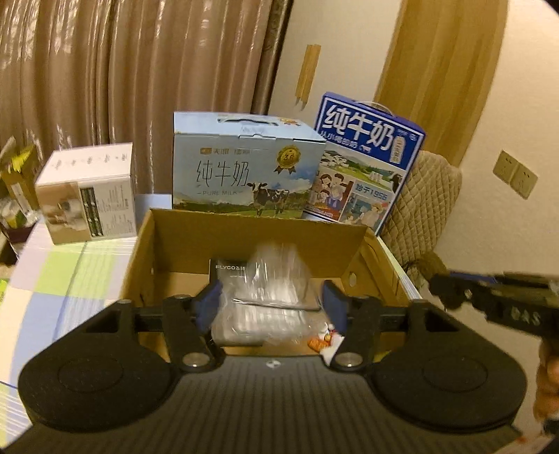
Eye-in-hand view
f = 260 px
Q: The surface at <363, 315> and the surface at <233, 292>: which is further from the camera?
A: The surface at <233, 292>.
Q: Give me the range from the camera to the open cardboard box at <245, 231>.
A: 0.363 meters.
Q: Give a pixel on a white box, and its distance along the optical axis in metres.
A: <87, 196>, 0.344 meters
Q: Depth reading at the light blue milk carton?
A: 0.434 meters.
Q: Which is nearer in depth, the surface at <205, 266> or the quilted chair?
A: The surface at <205, 266>.
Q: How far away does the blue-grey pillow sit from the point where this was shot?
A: The camera can't see the blue-grey pillow from here.
